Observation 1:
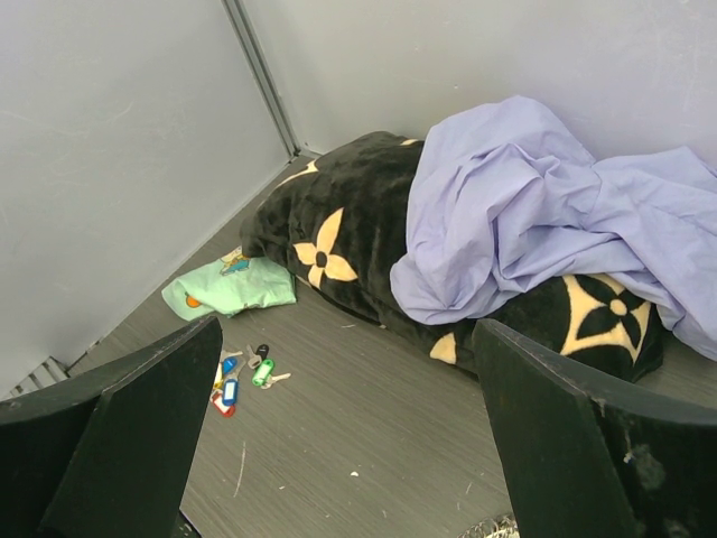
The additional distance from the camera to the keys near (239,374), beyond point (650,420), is 27.3 inches.
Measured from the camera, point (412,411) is 25.4 inches away.
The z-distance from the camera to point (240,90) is 38.7 inches.
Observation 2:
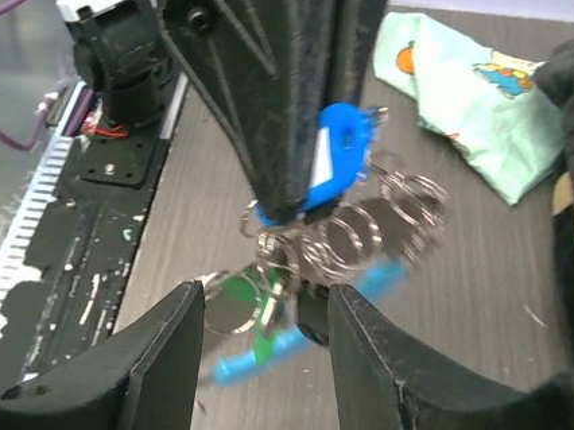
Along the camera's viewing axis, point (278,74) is 5.3 inches out.
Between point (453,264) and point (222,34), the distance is 15.9 inches.
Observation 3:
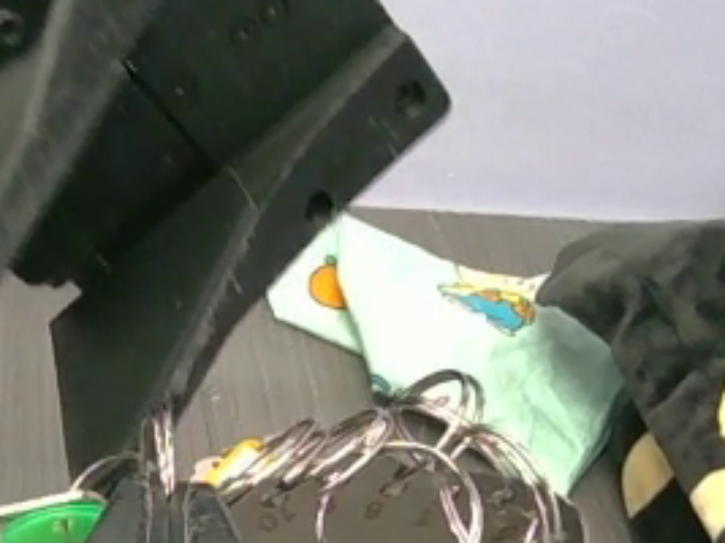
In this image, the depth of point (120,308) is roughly 8.5 inches.
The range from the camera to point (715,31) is 35.8 inches.
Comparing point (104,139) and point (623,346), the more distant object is point (623,346).
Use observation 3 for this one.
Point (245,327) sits 28.1 inches from the camera.
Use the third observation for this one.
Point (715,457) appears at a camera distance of 21.2 inches.
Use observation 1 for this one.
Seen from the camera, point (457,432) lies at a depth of 24.1 inches.
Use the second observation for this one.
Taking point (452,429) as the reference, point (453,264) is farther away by 18.0 inches.
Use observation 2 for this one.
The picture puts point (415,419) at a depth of 2.5 inches.
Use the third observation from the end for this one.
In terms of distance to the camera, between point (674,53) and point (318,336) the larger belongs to point (318,336).
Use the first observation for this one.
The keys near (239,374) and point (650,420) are 29.5 inches apart.
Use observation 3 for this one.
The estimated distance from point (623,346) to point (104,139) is 17.4 inches.
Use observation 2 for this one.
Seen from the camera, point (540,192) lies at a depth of 21.9 inches.
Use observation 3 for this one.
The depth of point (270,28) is 9.1 inches.
